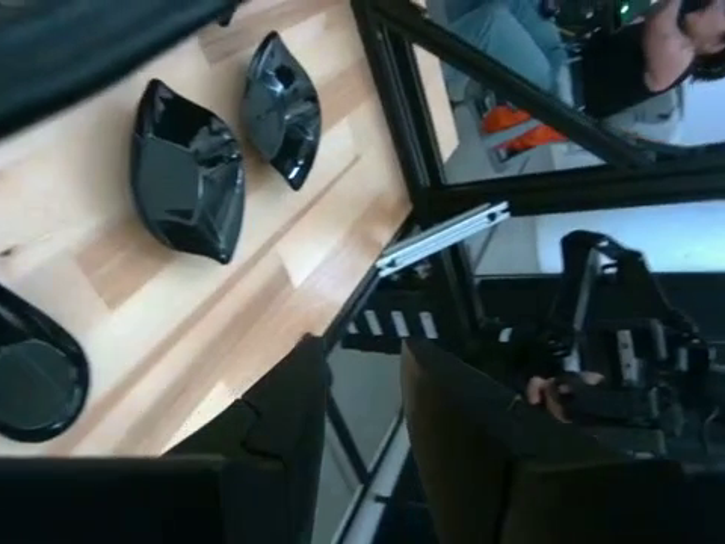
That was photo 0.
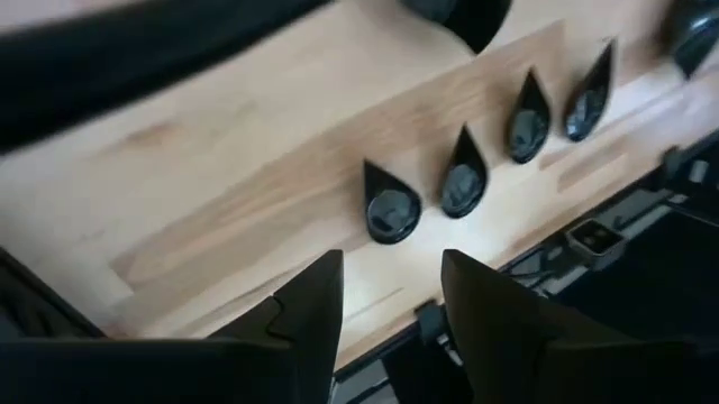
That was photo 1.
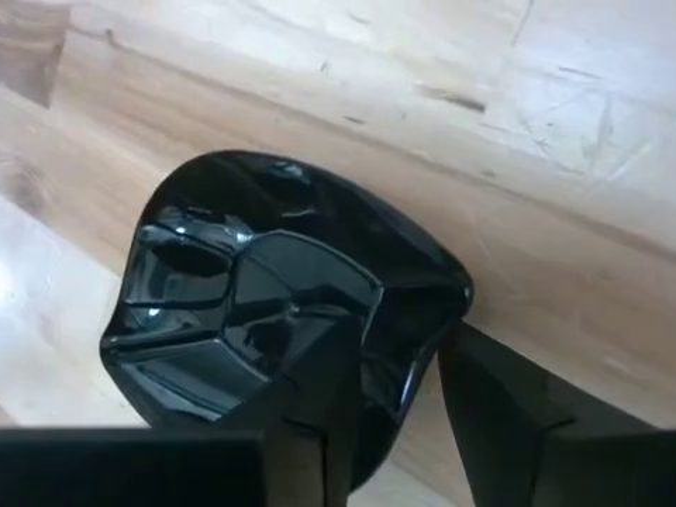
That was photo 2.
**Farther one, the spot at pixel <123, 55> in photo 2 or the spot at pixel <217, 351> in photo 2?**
The spot at pixel <123, 55> in photo 2

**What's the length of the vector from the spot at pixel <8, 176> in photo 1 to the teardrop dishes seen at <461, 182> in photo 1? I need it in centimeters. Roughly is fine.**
29 centimeters

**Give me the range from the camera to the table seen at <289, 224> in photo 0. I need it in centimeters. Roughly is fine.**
39 centimeters

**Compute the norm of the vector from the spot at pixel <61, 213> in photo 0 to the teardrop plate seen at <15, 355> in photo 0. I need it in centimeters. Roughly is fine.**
7 centimeters

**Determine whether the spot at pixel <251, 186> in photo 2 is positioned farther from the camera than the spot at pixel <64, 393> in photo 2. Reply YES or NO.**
NO

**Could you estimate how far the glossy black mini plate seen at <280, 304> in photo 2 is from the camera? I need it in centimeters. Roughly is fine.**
11 centimeters

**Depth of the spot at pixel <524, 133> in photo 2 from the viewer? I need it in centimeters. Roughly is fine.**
11 centimeters

